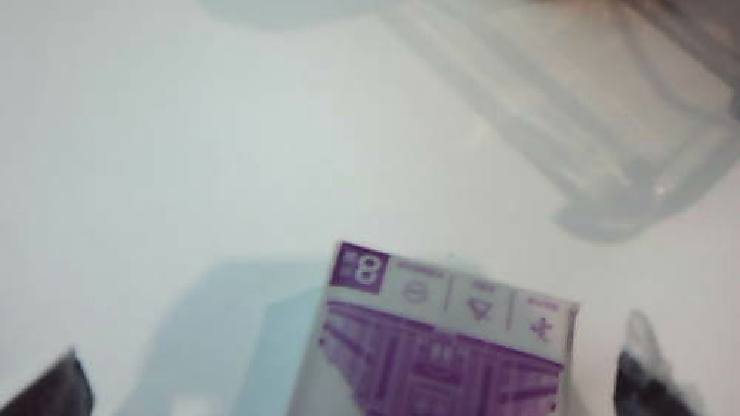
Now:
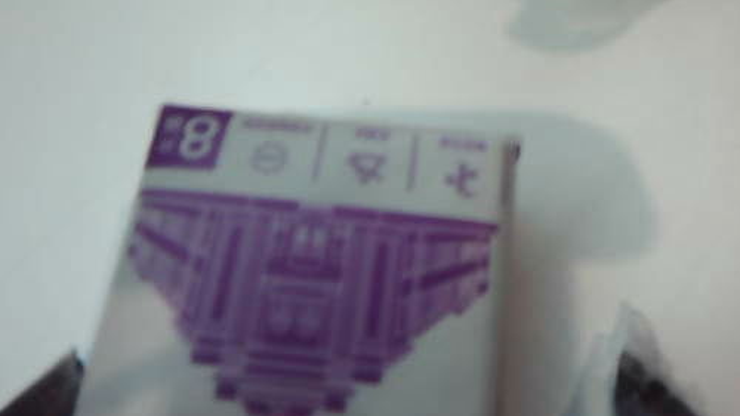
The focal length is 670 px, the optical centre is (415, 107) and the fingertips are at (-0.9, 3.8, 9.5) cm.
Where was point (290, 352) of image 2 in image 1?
out of view
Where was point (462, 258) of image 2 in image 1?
[540, 384]
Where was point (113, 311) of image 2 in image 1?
[306, 383]
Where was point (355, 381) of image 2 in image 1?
out of view
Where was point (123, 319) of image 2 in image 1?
[314, 389]
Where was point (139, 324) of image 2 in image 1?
[326, 395]
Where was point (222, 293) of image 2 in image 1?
[383, 382]
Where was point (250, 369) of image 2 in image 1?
out of view
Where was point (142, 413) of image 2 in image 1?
out of view
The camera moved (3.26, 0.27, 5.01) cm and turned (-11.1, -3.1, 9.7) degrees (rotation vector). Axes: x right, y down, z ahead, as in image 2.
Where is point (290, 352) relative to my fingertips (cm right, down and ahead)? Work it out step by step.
Same point in image 1: out of view, so can't triangulate
Estimated depth ≈ 8.4 cm
Right of the camera = (x - centre x) * depth / focal length = (290 - 415) * 8.4 / 670 = -1.6 cm
Down from the camera = (y - centre y) * depth / focal length = (352 - 107) * 8.4 / 670 = 3.1 cm
Offset = (right, down, depth) - fingertips = (-1.6, 3.1, 8.4) - (-0.9, 3.8, 9.5) = (-0.7, -0.7, -1.1) cm
Between the fingers? maybe
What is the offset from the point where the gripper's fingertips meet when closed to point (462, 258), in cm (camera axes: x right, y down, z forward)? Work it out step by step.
Same point in image 1: (540, 384)
Lens distortion: small
Corrected for the turn = (540, 384) rotated by (11.1, 3.1, -9.7) degrees = (602, 218)
Parallax in x = 602 - 462 = 140 px
Pixels from centre = 602 - 415 = 187 px
Depth = (focal length * move right - pixels from centre * move ahead) / parallax = (670 * 3.26 - 187 * 5.01) / 140 = (2184.2 - 936.87) / 140 = 1247.33 / 140 = 8.9 cm
Right of the camera = (x - centre x) * depth / focal length = (462 - 415) * 8.9 / 670 = 0.6 cm
Down from the camera = (y - centre y) * depth / focal length = (258 - 107) * 8.9 / 670 = 2.0 cm
Offset = (right, down, depth) - fingertips = (0.6, 2.0, 8.9) - (-0.9, 3.8, 9.5) = (1.5, -1.8, -0.6) cm
Between the fingers? no
